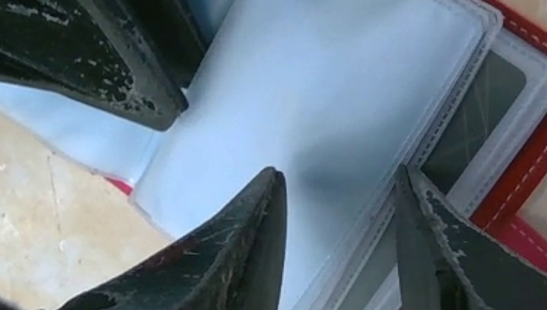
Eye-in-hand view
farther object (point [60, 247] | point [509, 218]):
point [60, 247]
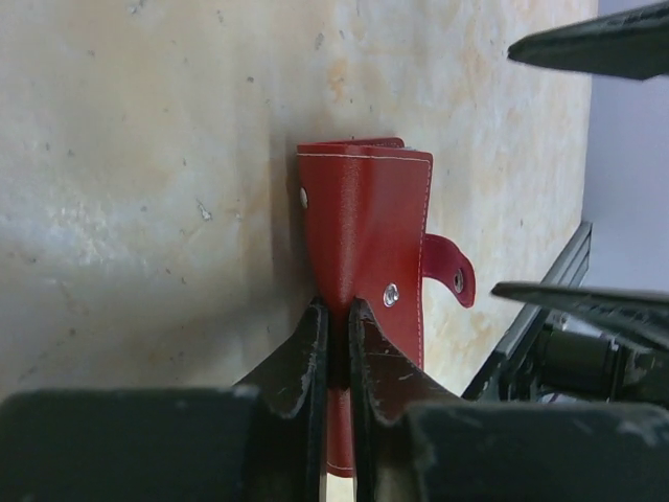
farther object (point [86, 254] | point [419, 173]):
point [419, 173]
